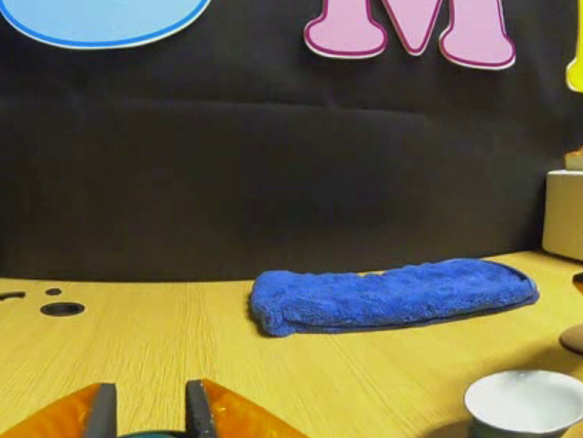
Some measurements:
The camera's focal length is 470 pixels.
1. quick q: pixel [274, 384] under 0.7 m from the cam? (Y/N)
Y
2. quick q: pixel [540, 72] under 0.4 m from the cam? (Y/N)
N
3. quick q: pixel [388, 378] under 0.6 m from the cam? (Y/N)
Y
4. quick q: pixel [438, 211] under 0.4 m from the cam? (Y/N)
N
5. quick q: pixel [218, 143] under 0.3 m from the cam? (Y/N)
N
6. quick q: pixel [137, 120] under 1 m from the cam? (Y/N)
Y
